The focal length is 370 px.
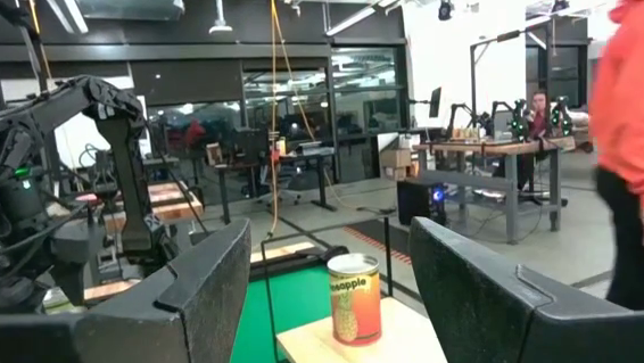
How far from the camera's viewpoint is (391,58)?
17.116ft

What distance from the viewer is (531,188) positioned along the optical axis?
3.398 m

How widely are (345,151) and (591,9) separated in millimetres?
3376

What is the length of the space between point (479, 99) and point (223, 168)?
2839mm

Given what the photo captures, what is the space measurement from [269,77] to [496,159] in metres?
2.865

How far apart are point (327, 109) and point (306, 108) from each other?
0.283 m

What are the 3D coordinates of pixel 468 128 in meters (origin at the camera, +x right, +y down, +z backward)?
(1.347, -0.496, -3.488)

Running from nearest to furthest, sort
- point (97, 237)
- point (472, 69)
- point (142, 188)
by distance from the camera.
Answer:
point (97, 237) → point (142, 188) → point (472, 69)

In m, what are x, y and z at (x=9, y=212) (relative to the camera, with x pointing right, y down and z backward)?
(-0.369, 0.037, -0.418)

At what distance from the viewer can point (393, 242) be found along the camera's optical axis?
10.456ft

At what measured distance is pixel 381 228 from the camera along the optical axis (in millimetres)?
3572

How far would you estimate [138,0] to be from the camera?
3.724m

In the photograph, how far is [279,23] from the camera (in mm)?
4732

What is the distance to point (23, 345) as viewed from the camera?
1.33 inches

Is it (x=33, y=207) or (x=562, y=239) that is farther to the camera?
(x=562, y=239)

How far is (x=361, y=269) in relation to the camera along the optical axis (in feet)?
1.494

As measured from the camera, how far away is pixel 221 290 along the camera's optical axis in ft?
0.255

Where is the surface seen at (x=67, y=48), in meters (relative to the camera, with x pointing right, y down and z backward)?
(-2.838, -1.485, -3.951)

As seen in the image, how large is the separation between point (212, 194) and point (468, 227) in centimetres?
287.8

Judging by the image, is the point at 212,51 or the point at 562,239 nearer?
the point at 562,239

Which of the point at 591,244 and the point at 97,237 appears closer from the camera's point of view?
the point at 97,237

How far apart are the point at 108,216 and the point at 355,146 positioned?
13.125ft

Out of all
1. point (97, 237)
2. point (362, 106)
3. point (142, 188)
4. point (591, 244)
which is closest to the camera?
point (97, 237)
